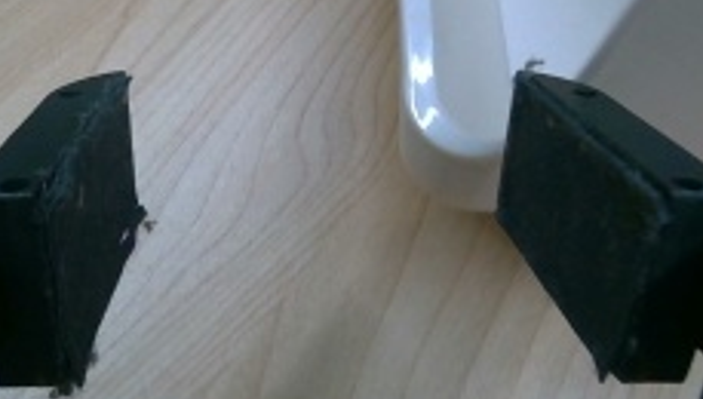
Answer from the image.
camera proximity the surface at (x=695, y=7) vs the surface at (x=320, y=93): surface at (x=695, y=7)
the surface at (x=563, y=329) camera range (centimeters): 17
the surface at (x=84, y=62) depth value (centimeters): 19
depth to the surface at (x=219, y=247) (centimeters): 17
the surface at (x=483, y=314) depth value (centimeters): 17
